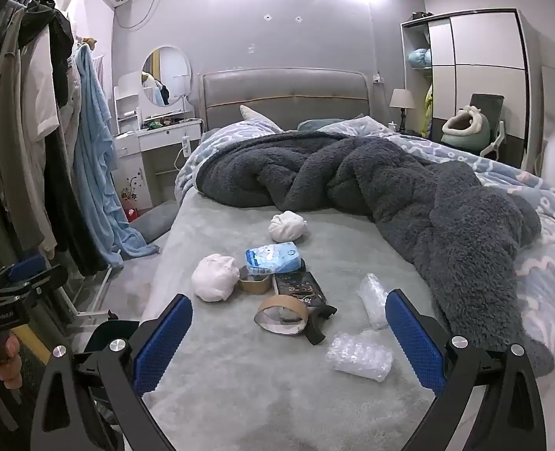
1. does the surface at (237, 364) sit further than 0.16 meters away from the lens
Yep
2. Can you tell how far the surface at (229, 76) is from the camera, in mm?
I'd estimate 1648 millimeters.
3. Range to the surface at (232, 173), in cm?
It's about 56 centimeters away.
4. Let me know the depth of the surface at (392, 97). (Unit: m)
The surface at (392, 97) sits about 2.04 meters away.
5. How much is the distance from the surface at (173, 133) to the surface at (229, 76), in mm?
About 656 millimeters, straight-line.
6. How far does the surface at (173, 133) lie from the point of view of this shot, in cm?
Around 155 centimeters.
